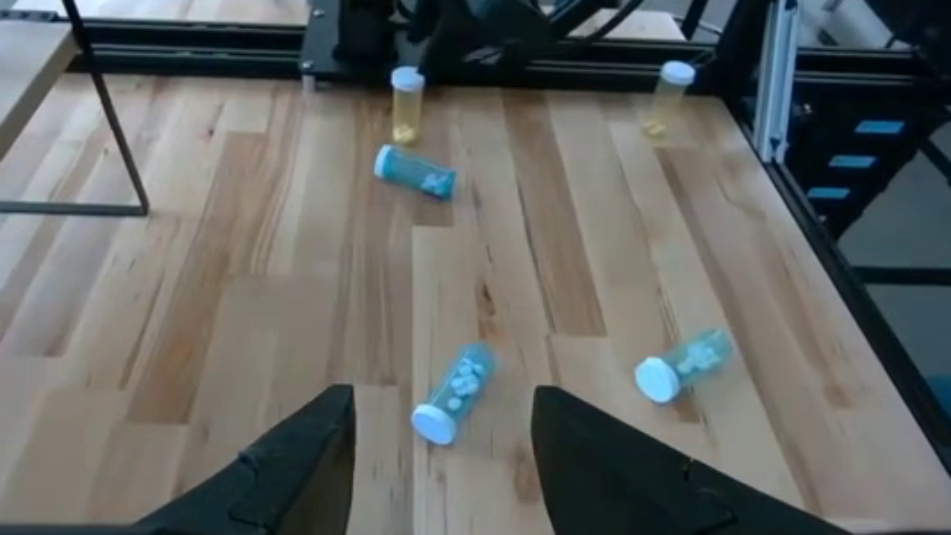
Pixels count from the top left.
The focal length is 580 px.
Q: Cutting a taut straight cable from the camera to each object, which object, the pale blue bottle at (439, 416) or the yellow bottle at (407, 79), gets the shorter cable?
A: the pale blue bottle
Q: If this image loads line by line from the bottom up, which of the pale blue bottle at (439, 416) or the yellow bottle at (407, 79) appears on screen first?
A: the pale blue bottle
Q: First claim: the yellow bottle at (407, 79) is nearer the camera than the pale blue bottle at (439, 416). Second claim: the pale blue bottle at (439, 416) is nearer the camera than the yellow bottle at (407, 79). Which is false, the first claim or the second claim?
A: the first claim
